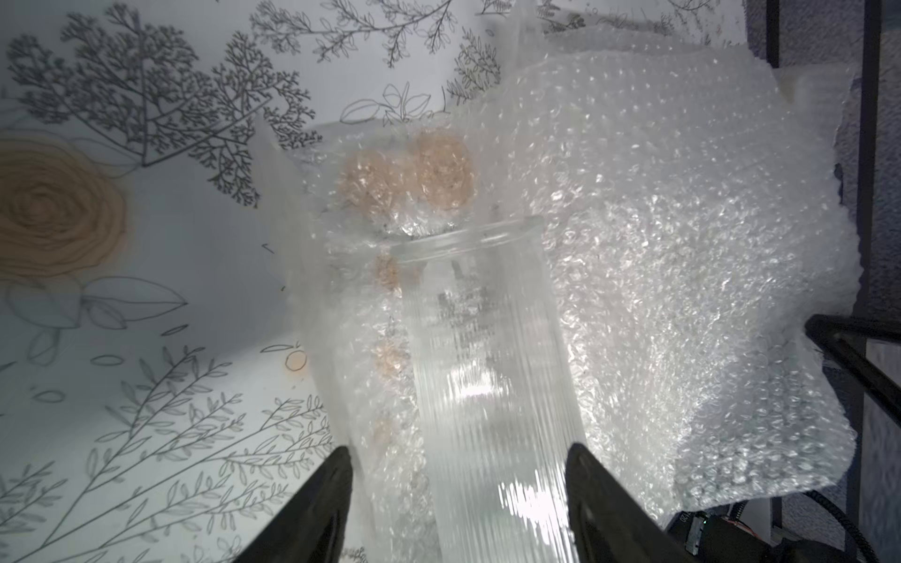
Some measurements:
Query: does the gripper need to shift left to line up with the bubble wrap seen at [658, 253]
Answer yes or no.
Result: no
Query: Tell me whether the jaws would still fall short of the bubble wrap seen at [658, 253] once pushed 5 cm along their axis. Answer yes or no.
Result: yes
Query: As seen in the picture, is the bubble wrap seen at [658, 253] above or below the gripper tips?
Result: above
